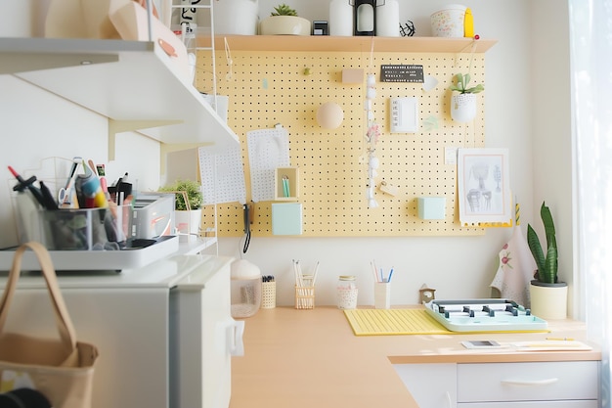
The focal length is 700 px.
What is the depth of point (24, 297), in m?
1.259
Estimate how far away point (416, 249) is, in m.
2.559
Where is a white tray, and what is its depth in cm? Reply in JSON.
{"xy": [485, 320], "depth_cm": 223.0}
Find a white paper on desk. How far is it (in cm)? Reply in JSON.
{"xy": [266, 159], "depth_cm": 251.9}
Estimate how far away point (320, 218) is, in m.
2.519
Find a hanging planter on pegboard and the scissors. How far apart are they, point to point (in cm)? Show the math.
Hanging planter on pegboard: pixel (463, 99), depth: about 248.0 cm
Scissors: pixel (68, 185), depth: about 151.3 cm
Difference in the image plane: about 112.9 cm
Depth difference = 248.0 - 151.3 = 96.7 cm
Distance = sqrt(difference in the image plane^2 + depth difference^2) = sqrt(112.9^2 + 96.7^2) = 148.7 cm
